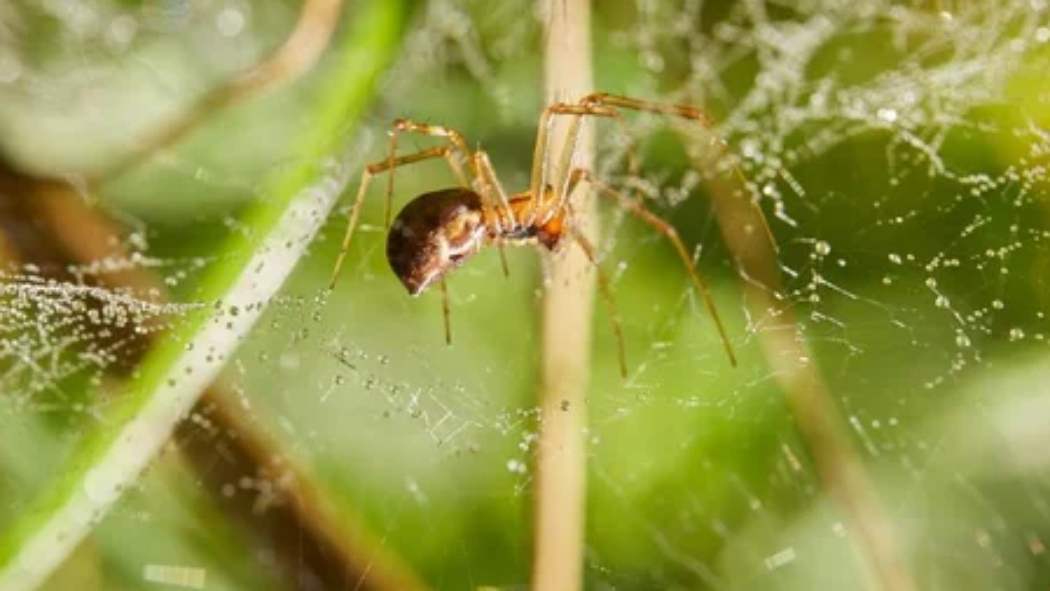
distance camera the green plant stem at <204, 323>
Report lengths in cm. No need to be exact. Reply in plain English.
Looks like 6 centimetres.
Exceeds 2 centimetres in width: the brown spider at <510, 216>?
No.
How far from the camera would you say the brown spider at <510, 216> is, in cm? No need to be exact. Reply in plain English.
The camera is 6 centimetres from the brown spider at <510, 216>.
